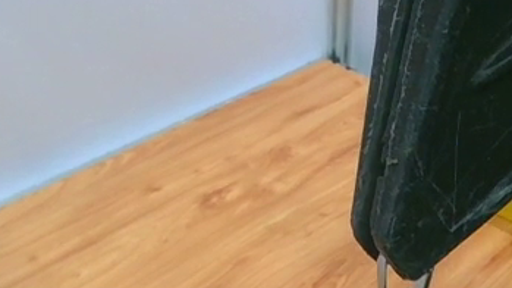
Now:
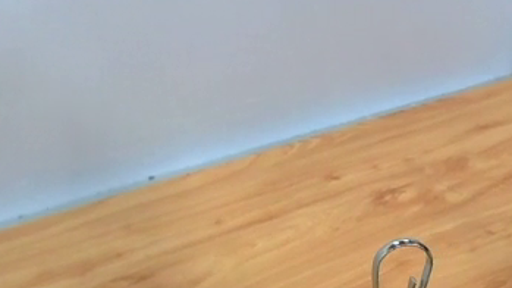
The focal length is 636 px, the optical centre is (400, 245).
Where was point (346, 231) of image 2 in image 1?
[177, 241]
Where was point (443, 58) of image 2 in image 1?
[248, 50]
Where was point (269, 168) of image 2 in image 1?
[80, 191]
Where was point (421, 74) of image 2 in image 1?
[229, 69]
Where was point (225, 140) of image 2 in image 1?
[24, 170]
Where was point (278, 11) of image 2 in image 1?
[54, 23]
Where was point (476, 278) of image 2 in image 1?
[316, 262]
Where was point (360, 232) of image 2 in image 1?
[191, 240]
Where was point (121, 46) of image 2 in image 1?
out of view
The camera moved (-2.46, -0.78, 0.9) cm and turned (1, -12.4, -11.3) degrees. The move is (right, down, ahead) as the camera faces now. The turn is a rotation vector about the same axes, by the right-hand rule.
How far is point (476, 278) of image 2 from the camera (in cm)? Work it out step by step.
Match in image 1: (316, 262)
Lens distortion: small
Without the rotation = (316, 262) rotated by (-1, 12.4, 11.3) degrees = (451, 270)
Shift in x = 451 - 476 = -25 px
Pixels from centre = 451 - 400 = 51 px
Depth = (focal length * move right - pixels from centre * move ahead) / shift = (636 * (-2.46) - 51 * 0.9) / (-25) = (-1564.56 - 45.9) / (-25) = -1610.46 / (-25) = 64.4 cm
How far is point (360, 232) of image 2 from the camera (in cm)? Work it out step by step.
Match in image 1: (191, 240)
Lens distortion: small
Without the rotation = (191, 240) rotated by (-1, 12.4, 11.3) degrees = (338, 225)
Shift in x = 338 - 360 = -22 px
Pixels from centre = 338 - 400 = -62 px
Depth = (focal length * move right - pixels from centre * move ahead) / shift = (636 * (-2.46) - (-62) * 0.9) / (-22) = (-1564.56 - (-55.8)) / (-22) = -1508.76 / (-22) = 68.6 cm
